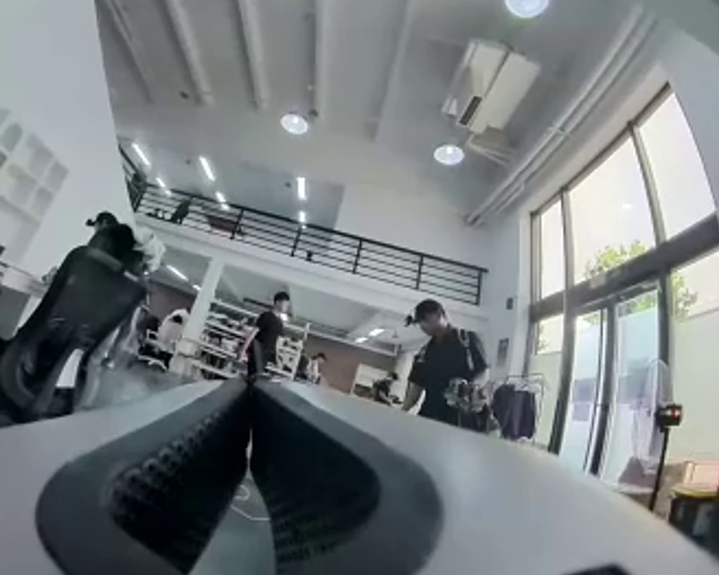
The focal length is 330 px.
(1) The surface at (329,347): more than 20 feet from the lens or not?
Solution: Yes.
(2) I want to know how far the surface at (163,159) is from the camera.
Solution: Approx. 21.7 feet.
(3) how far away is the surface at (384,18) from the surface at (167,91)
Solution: Approx. 17.5 feet.
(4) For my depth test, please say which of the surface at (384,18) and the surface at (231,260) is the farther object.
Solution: The surface at (231,260).
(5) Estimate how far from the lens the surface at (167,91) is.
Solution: Approx. 19.7 feet.
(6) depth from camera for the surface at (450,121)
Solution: Approx. 20.5 feet.
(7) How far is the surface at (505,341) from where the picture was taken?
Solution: Approx. 19.7 feet.
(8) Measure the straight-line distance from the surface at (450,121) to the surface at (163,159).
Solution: Approx. 21.8 feet.
